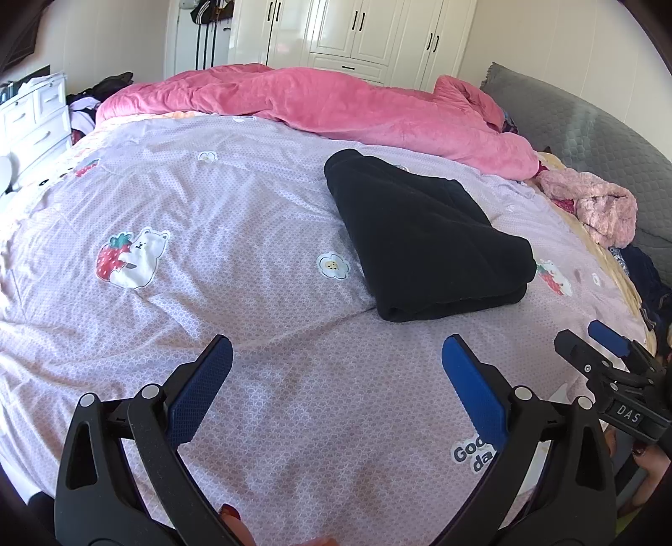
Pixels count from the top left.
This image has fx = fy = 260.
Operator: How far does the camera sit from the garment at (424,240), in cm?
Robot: 21.5 centimetres.
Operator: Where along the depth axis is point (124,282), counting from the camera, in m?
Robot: 0.181 metres.
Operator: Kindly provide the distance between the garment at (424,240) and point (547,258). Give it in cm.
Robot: 34.1 centimetres.
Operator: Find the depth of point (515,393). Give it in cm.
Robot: 6.1 centimetres.
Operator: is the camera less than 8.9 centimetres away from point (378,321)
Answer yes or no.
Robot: No.
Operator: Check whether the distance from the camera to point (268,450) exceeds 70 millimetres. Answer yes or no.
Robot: Yes.
